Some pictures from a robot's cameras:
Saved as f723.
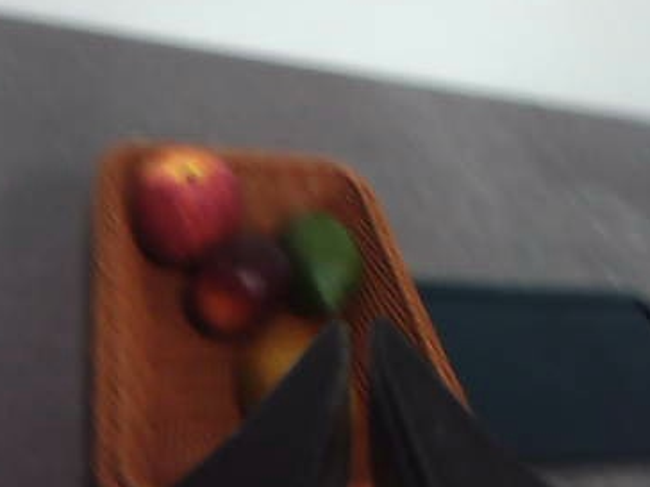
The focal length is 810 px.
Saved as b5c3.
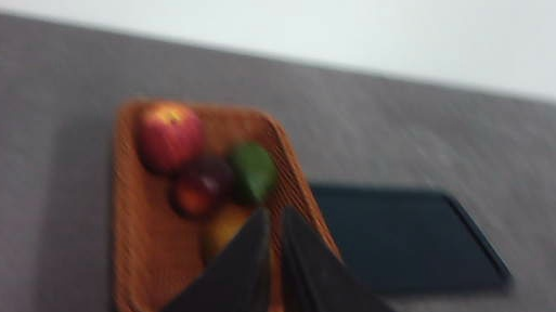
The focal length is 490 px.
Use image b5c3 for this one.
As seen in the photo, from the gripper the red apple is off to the left.
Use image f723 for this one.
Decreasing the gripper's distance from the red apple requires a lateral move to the left.
